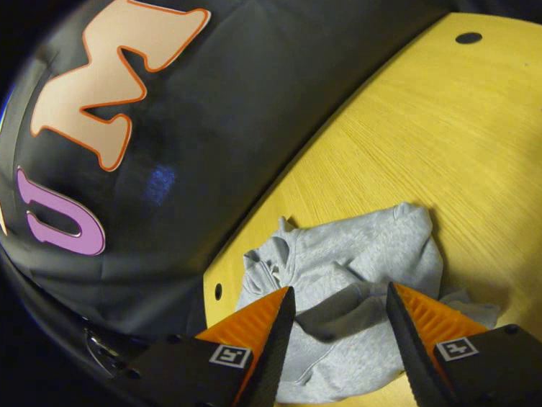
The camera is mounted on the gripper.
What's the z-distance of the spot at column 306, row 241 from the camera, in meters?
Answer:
0.307 m
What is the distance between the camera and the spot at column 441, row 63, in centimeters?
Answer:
23.5 cm
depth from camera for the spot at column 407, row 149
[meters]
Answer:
0.254 m
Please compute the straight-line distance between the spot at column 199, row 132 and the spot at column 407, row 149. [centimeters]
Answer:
34.0 cm
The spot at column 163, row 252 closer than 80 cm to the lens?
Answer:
yes
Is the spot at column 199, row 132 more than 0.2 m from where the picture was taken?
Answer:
yes
